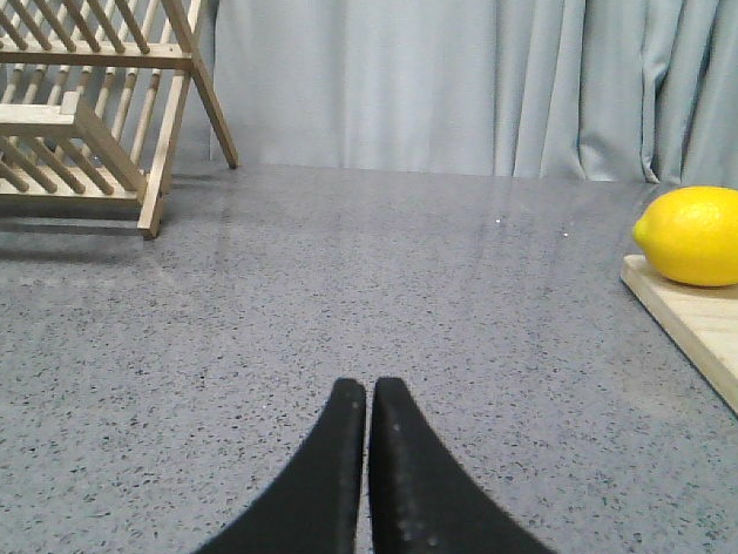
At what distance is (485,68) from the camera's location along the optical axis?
704 millimetres

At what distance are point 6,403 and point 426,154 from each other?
1.900 feet

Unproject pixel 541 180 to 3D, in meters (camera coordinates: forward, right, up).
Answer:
(0.726, 0.217, 0.122)

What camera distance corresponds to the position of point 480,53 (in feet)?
2.282

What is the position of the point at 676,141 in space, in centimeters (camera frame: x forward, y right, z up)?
(71.0, 37.7, 16.7)

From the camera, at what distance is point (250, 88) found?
72.8 centimetres

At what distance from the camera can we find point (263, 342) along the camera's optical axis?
0.330 m

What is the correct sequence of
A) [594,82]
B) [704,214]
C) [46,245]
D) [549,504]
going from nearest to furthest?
[549,504] < [704,214] < [46,245] < [594,82]

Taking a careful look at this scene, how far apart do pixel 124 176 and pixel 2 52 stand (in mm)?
226

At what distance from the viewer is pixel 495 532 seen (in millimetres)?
66

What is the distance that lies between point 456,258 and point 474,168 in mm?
325

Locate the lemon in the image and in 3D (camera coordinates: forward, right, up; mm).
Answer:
(694, 235), at (349, 195, 25)

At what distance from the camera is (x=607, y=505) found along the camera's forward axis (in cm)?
22.5

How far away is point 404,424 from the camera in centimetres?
9.2

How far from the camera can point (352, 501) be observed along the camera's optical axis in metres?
0.078

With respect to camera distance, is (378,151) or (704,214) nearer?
(704,214)

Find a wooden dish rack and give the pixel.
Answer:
[94, 108]

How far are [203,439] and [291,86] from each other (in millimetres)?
570

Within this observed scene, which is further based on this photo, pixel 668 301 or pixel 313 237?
pixel 313 237
